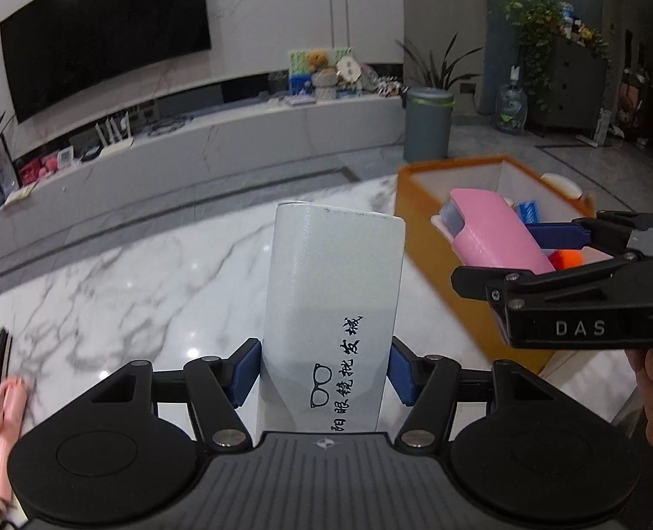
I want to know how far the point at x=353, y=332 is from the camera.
about 12.2 cm
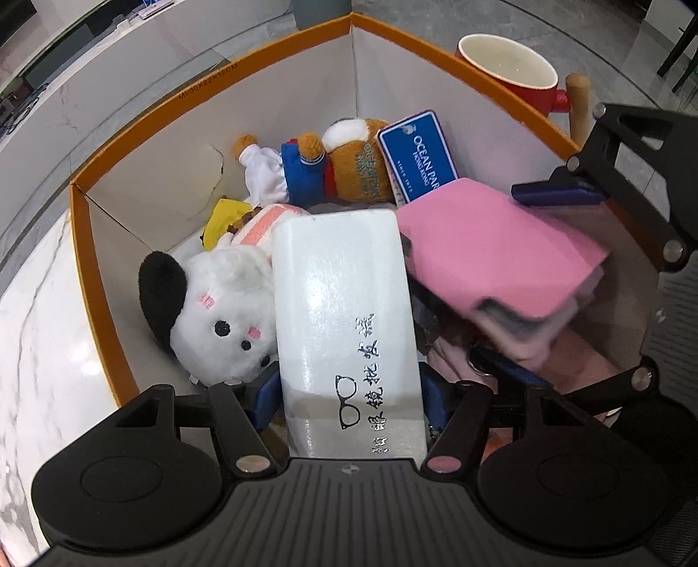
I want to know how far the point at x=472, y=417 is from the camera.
about 7.3 cm
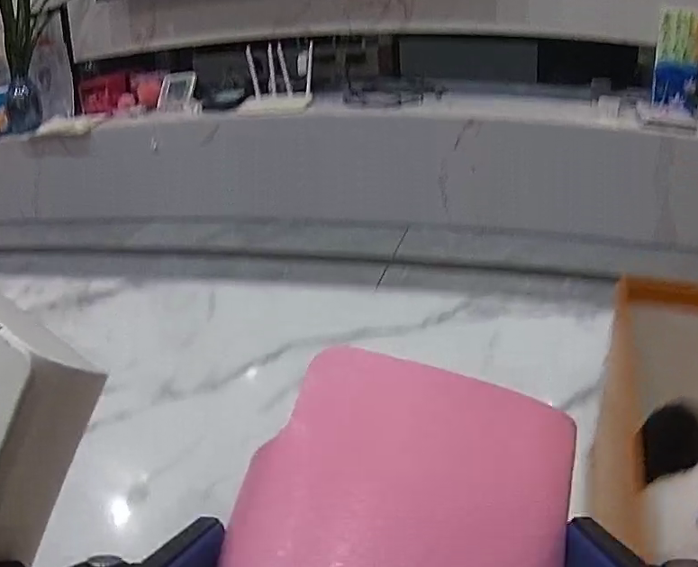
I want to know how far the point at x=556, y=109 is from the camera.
about 163.3 cm
